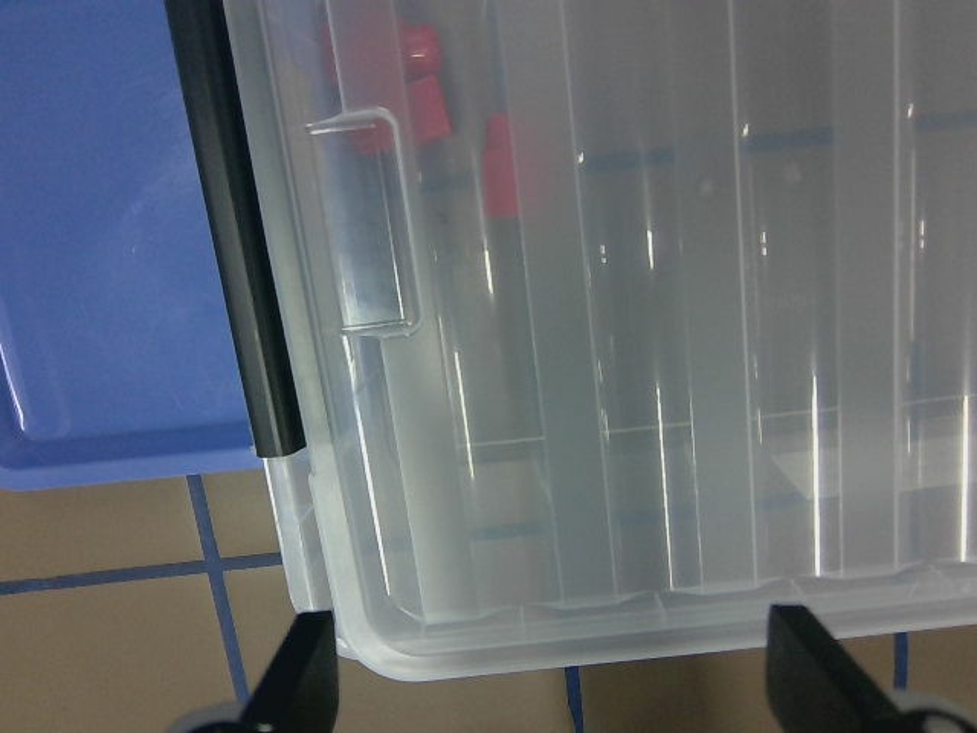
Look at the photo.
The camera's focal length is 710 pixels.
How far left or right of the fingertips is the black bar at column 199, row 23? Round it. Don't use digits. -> left: twelve centimetres
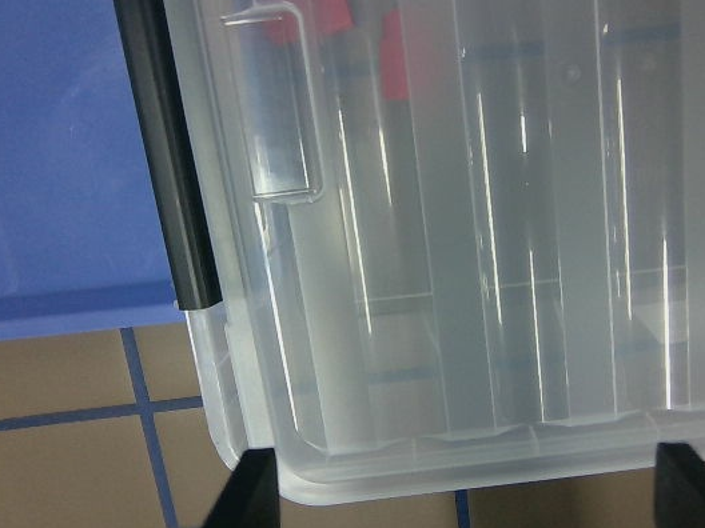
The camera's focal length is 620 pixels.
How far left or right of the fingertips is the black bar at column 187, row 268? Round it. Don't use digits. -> left: eleven centimetres
